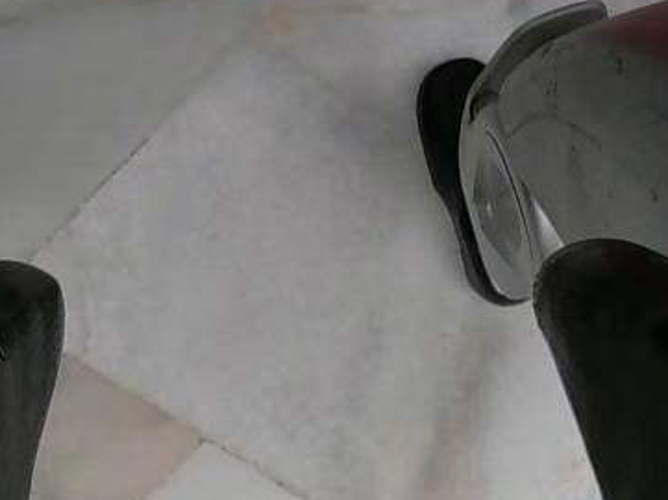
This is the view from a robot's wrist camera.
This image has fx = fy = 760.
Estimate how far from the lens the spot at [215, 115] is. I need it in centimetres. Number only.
59.8
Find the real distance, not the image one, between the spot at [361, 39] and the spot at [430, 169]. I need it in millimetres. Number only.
114
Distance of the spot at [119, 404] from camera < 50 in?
yes
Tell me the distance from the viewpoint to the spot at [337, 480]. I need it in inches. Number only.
26.0
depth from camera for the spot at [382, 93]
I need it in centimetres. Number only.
59.4
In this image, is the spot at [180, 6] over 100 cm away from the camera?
no
